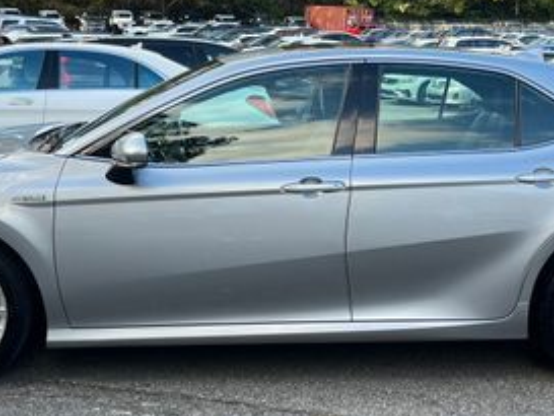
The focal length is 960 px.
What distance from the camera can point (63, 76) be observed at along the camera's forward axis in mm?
9268

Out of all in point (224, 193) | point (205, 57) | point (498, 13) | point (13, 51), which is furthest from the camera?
point (498, 13)

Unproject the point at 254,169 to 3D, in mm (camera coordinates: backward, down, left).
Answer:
(-4338, -176, 101)

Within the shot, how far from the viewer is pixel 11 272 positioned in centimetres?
437

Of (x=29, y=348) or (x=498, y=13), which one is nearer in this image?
(x=29, y=348)

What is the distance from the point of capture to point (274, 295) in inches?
173

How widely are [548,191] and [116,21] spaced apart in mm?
47437

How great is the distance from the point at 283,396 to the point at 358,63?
1.57 m

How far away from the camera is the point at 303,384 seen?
4.57 meters

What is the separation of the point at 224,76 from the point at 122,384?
151 cm

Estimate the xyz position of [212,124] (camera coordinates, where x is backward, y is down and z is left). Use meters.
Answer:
(-4.45, -0.39, 0.30)

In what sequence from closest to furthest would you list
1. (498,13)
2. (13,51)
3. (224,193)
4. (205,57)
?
(224,193) < (13,51) < (205,57) < (498,13)

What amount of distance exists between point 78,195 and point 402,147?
1.49 metres

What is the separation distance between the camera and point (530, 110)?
4561mm

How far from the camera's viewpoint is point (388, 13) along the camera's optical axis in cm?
6813

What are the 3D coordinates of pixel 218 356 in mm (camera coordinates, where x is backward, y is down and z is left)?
(-4911, 738, 296)

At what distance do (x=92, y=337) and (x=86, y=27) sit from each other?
5009cm

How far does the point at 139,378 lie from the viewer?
4.62m

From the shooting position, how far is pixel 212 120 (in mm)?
4450

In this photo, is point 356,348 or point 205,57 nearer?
point 356,348

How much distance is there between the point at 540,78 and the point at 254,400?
205 cm

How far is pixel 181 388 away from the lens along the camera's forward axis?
177 inches

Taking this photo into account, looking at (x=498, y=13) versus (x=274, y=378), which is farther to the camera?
(x=498, y=13)
